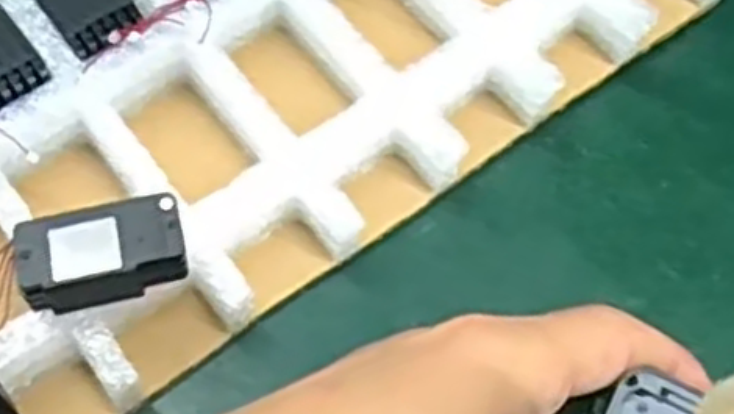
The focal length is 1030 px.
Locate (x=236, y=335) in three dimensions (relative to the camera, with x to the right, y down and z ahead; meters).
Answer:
(-0.035, 0.034, 0.272)

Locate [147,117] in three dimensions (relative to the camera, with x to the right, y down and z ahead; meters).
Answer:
(-0.064, -0.026, 0.294)

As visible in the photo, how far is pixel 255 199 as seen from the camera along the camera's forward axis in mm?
272

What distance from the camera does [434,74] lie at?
0.289 m

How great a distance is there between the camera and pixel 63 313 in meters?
0.245

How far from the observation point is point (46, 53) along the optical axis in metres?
0.282

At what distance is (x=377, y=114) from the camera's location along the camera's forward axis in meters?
0.282

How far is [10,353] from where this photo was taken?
24.2 cm

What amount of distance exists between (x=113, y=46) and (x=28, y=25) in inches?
1.07

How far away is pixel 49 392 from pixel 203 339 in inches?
1.65

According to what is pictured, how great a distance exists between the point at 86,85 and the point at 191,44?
0.103 feet

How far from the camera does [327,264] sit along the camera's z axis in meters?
0.280

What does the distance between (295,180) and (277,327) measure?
41 millimetres

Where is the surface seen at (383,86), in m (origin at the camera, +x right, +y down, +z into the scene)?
(0.004, -0.033, 0.283)

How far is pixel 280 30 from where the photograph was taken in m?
0.315

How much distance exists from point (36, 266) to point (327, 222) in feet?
0.258

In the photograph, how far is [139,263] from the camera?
23.7cm

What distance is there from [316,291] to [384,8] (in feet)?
0.314
